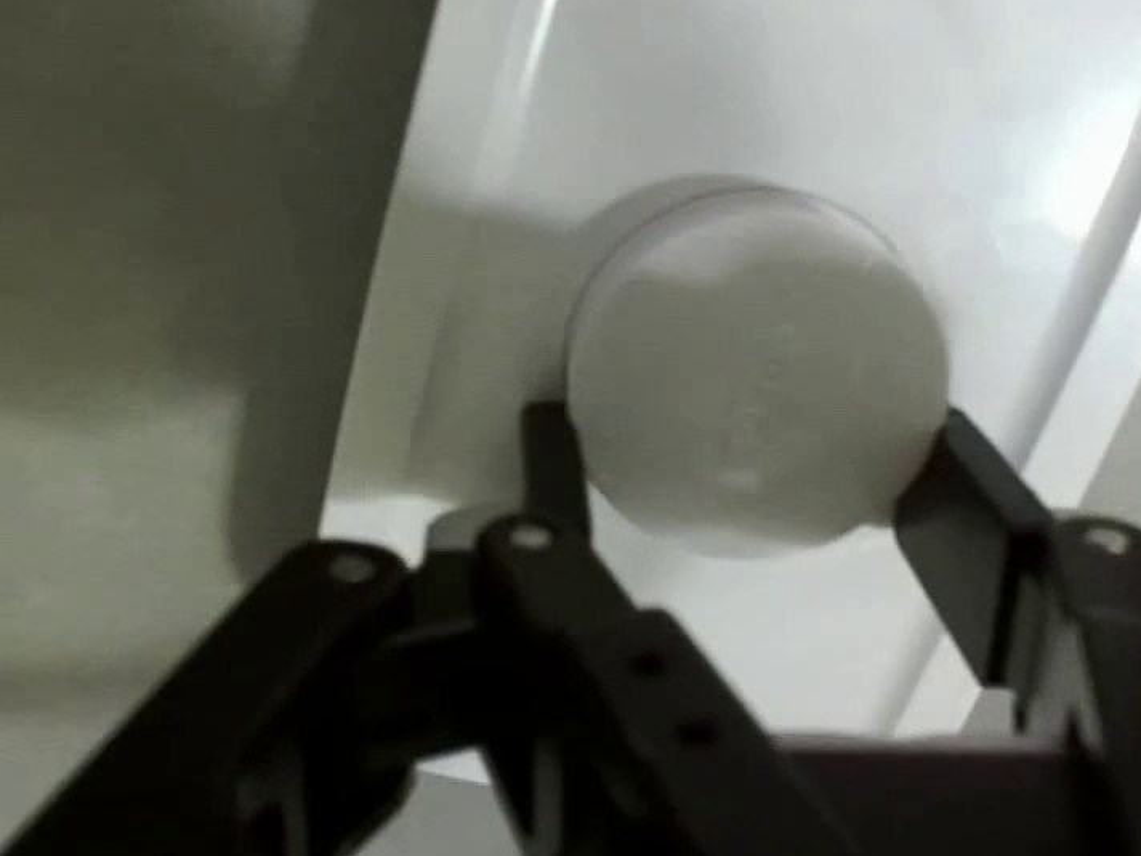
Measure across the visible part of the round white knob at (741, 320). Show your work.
Physical size ≈ 5.3 cm
Edge pixels: (705, 194), (806, 547)
Size in pixels = √((806 - 705)² + (547 - 194)²) = 367 px
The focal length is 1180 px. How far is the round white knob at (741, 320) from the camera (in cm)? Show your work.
Distance from the camera = focal length × physical size / size in pixels = 1180 × 5.3 / 367 = 17.0 cm
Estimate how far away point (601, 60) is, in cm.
16.3
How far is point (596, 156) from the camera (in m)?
0.168
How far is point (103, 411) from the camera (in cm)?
19.3
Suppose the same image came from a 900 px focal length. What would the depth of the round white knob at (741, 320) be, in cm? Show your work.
Distance from the camera = focal length × physical size / size in pixels = 900 × 5.3 / 367 = 13.0 cm
